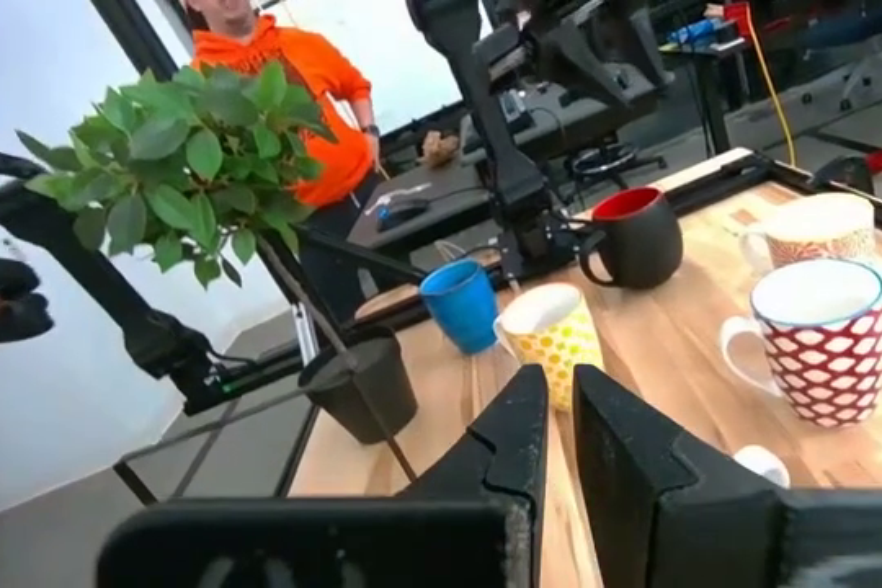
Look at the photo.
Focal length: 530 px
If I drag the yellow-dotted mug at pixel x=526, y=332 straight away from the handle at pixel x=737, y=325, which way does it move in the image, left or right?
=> Left
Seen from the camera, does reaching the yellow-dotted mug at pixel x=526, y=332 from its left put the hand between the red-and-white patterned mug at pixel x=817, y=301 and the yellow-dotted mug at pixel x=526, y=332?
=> No
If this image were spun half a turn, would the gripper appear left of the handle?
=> No
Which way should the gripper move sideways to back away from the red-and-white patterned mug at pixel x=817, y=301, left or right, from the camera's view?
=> Left
